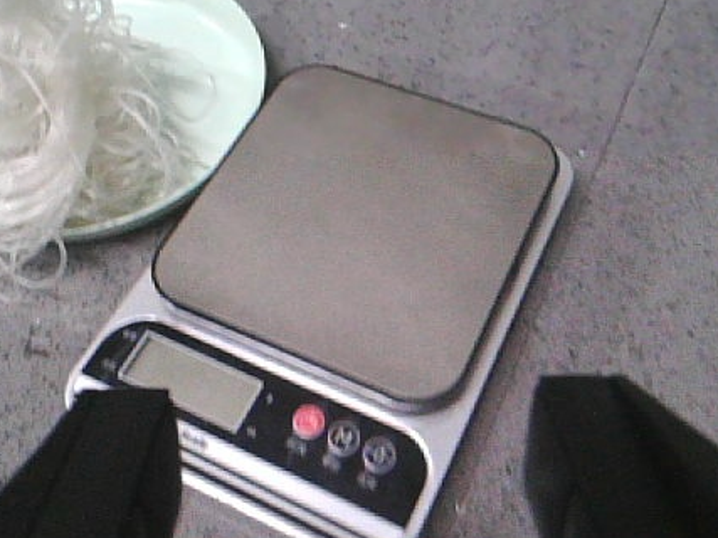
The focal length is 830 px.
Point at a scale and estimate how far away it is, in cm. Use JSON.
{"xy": [322, 313], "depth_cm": 32.4}
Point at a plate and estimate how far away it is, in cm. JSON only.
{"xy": [179, 10], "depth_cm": 45.9}
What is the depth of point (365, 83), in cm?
38.7
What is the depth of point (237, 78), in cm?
43.0
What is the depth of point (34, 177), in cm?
35.3
